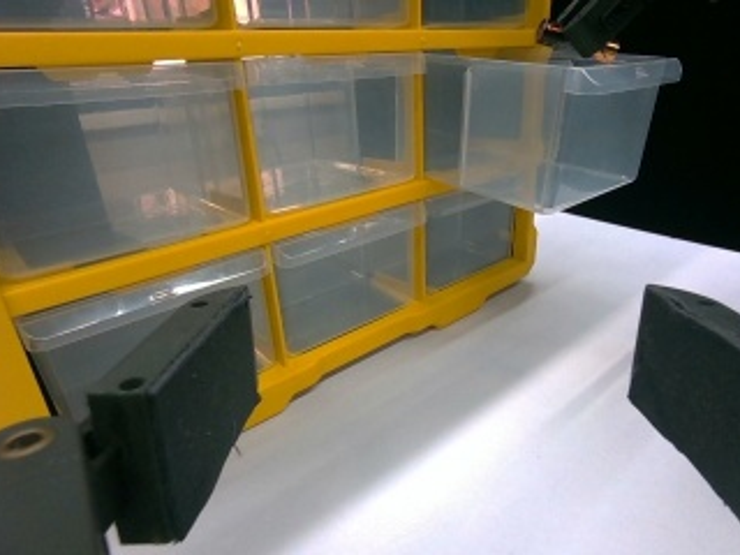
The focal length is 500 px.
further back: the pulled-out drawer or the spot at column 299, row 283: spot at column 299, row 283
